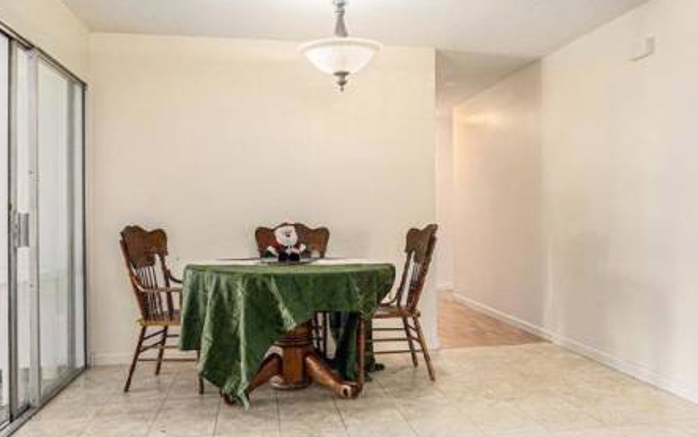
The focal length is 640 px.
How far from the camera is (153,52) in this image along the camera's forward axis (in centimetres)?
497

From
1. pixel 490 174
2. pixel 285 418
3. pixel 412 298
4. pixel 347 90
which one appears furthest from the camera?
pixel 490 174

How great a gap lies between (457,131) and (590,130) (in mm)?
3556

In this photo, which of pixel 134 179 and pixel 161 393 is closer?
pixel 161 393

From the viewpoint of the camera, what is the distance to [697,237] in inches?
139

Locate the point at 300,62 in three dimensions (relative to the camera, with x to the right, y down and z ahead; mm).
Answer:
(-372, -1228, 5077)

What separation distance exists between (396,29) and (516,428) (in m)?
2.92

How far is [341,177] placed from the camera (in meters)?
5.11

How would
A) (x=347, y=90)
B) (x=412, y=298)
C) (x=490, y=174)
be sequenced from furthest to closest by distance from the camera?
1. (x=490, y=174)
2. (x=347, y=90)
3. (x=412, y=298)

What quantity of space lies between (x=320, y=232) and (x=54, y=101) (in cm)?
199

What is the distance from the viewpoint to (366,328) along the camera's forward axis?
4.14 m

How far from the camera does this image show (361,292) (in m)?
3.61

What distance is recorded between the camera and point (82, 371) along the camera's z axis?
15.2 feet

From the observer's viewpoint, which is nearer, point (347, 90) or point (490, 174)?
point (347, 90)

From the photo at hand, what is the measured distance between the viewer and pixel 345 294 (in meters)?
3.57

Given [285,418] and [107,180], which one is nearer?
[285,418]

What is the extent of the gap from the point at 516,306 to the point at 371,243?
191cm

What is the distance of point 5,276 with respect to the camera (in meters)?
3.46

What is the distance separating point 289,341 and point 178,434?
94 cm

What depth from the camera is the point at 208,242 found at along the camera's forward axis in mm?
4971

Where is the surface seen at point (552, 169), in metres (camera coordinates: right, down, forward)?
(1.76, -0.42, 5.38)

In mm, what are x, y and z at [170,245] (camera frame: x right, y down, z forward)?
(-1335, 204, 4944)

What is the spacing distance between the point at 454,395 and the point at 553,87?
2.88m
